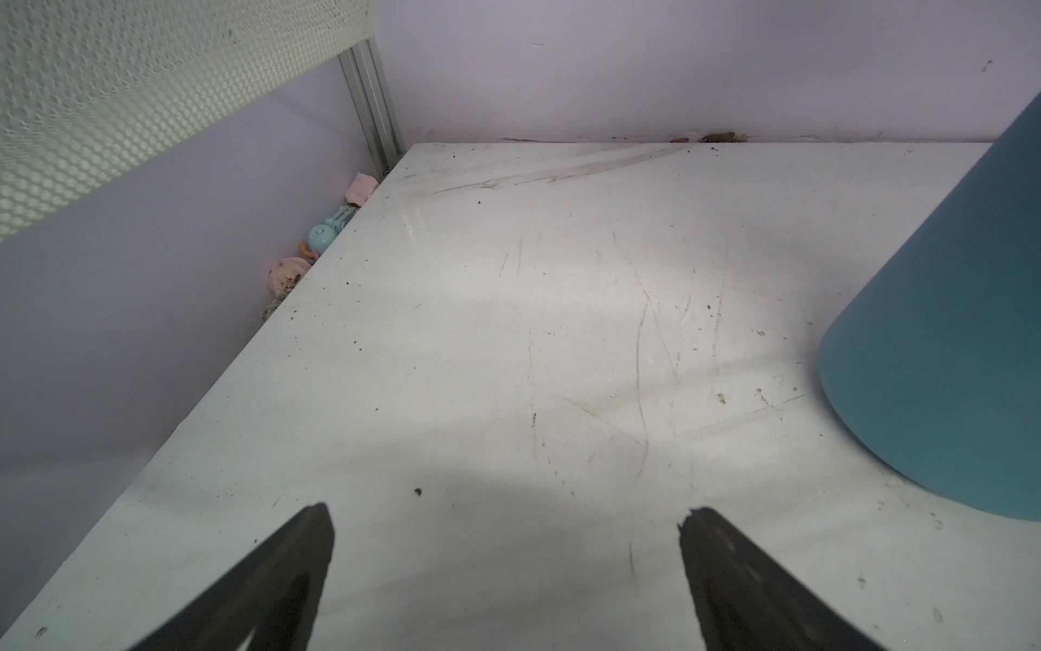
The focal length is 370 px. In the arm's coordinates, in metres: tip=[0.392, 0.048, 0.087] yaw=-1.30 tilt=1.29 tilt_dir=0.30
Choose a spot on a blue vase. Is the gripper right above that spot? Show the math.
Blue vase: pixel (930, 349)
Spot straight below the gripper: (529, 597)
Offset right in the image ≈ 0.140 m
Offset up in the image ≈ 0.048 m
Image right, in the arm's axes = (cos(yaw), sin(yaw)) = (cos(-1.30), sin(-1.30)) = (0.267, -0.964)
Image up, in the arm's axes = (-sin(yaw), cos(yaw)) = (0.964, 0.267)
Move = offset right · image right + offset up · image up = 0.140 · (0.267, -0.964) + 0.048 · (0.964, 0.267) = (0.084, -0.122) m
New position = tip + move = (0.392, 0.048) + (0.084, -0.122) = (0.476, -0.074) m
Distance to move = √(0.084² + (-0.122)²) = 0.148 m
Lined up (within 0.02 m)? 0.148 ≥ 0.02, so no
